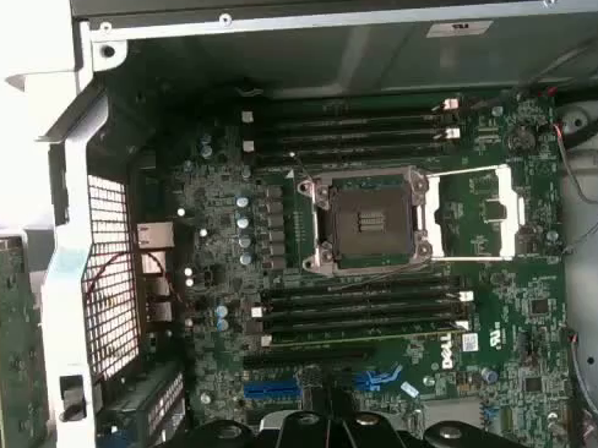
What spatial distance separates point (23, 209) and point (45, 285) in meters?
0.20

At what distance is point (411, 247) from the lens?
0.35 metres

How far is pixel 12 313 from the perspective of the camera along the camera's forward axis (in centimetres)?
30.7

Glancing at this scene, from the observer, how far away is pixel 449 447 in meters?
0.10

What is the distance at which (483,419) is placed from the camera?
35.1cm

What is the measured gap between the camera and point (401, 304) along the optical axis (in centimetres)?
35.1

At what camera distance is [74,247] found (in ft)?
0.70

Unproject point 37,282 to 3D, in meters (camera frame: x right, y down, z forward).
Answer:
(-0.199, 0.044, 0.365)

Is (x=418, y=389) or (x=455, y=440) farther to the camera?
(x=418, y=389)

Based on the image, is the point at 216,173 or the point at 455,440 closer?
the point at 455,440

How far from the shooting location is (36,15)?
20.1 cm

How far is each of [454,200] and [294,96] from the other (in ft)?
0.46

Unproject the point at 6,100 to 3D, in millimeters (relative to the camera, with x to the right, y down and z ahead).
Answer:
(-223, -94, 369)

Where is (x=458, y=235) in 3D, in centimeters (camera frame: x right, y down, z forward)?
(11.8, 0.9, 35.6)

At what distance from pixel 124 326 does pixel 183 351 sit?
0.07 metres

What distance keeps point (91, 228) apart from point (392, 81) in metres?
0.22

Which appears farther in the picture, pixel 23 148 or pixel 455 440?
pixel 23 148

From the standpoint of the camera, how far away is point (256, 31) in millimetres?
206

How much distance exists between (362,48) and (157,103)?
132mm

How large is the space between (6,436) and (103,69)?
9.19 inches

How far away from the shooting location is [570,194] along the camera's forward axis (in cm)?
36.6
